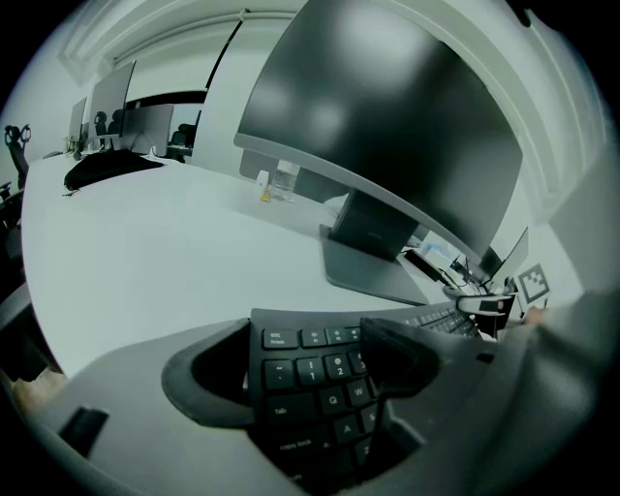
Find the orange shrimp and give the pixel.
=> No orange shrimp in this image
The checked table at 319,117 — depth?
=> Not in this picture
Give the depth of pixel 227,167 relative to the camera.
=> 70.5 cm
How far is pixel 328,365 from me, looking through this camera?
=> 7.8 cm
